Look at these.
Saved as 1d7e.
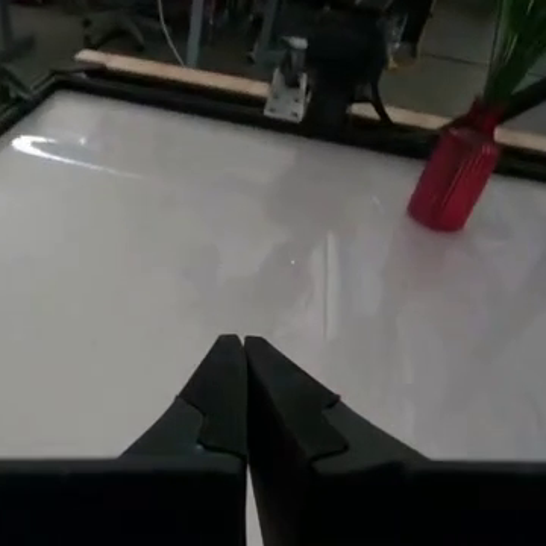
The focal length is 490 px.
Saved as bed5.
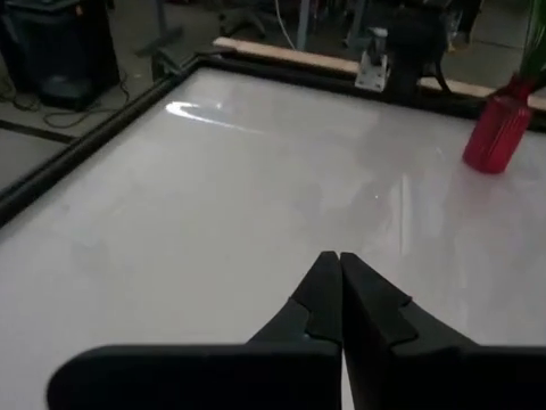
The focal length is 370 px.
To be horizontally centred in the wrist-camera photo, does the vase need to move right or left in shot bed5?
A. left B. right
A
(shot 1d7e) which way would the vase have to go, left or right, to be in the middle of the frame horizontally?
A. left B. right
A
